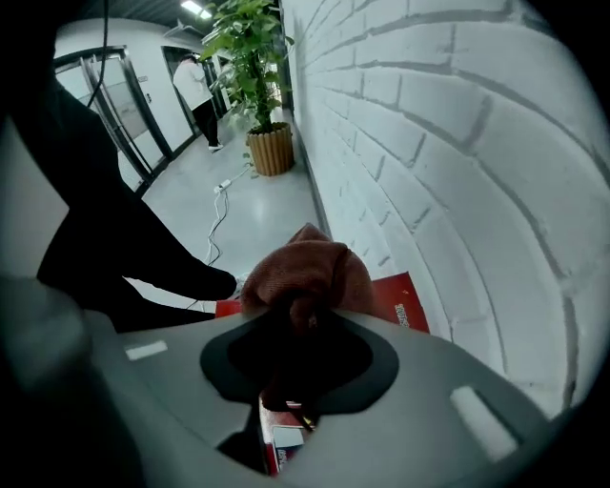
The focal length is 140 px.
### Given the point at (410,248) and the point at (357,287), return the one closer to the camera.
the point at (357,287)

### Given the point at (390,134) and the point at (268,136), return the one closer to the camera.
the point at (390,134)

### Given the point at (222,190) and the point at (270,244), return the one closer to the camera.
the point at (270,244)

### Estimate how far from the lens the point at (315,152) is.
745 mm

